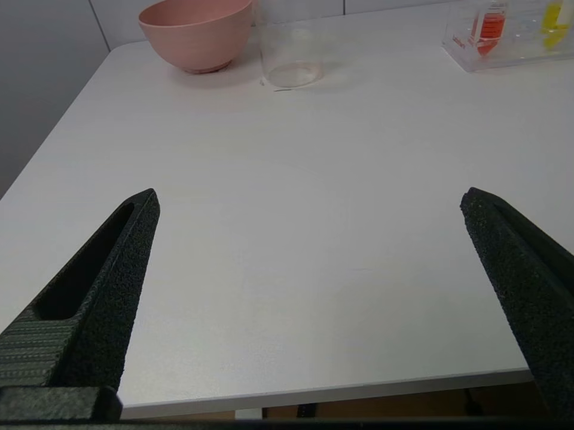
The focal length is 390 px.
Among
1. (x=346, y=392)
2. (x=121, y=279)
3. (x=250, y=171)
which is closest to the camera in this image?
(x=121, y=279)

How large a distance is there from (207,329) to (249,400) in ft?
0.17

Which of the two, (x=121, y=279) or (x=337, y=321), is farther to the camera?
(x=337, y=321)

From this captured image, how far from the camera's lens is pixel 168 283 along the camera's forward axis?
10.72 inches

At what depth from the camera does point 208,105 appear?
443 millimetres

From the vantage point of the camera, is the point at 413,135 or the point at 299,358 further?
the point at 413,135

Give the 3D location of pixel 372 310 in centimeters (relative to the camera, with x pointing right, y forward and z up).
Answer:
(5.3, 24.0, -5.9)

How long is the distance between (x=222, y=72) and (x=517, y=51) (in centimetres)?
35.0

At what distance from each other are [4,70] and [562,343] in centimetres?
86.0

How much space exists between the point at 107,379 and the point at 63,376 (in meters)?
0.02

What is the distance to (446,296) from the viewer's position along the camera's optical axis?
242 millimetres

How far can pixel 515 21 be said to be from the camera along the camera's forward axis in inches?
17.02

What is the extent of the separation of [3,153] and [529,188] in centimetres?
93.2

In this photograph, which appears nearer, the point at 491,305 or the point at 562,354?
the point at 562,354

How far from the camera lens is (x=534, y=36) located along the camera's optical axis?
1.401ft

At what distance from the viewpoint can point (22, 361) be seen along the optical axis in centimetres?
6.4

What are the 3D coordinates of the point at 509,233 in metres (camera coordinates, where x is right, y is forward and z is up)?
(0.056, 0.097, -0.005)

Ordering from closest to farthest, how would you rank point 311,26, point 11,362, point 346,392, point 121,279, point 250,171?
point 11,362
point 121,279
point 346,392
point 250,171
point 311,26

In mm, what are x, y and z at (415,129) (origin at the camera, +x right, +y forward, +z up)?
(122, 366, 81)

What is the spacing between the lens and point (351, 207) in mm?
305

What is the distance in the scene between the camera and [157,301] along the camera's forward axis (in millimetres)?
263

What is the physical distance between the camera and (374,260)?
0.876 feet

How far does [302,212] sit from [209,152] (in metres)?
0.13
